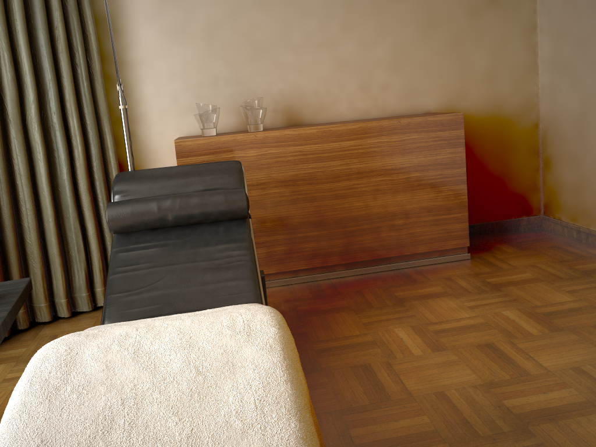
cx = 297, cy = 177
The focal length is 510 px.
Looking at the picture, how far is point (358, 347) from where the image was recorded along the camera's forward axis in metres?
2.15

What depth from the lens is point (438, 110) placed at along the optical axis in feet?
11.4

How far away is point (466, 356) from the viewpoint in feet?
6.57

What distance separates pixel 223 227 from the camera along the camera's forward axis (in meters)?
2.15

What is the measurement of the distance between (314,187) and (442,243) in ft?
2.85

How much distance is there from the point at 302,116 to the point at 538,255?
1.68 m

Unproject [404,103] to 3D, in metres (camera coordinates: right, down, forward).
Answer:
(0.71, -0.49, 3.42)

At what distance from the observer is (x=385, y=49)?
335 cm

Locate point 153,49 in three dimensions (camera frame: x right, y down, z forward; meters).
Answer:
(-0.88, -0.77, 3.12)

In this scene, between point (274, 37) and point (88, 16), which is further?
point (274, 37)

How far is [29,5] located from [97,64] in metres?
0.43

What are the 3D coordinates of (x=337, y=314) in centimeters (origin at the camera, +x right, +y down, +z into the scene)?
(19, 67, 251)

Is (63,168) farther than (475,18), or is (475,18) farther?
(475,18)

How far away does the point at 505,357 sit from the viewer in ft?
6.45

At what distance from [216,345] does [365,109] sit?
8.02 feet

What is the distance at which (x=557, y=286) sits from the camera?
2.61 m

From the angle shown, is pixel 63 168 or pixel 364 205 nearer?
pixel 63 168

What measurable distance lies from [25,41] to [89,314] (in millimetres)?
1463

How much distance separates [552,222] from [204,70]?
8.42 feet

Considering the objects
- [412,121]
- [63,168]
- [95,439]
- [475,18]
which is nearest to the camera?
[95,439]

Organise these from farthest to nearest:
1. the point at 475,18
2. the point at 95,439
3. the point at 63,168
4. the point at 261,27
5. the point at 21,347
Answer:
the point at 475,18 → the point at 261,27 → the point at 63,168 → the point at 21,347 → the point at 95,439

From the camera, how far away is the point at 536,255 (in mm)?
3107

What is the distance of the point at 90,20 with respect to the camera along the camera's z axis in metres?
2.83
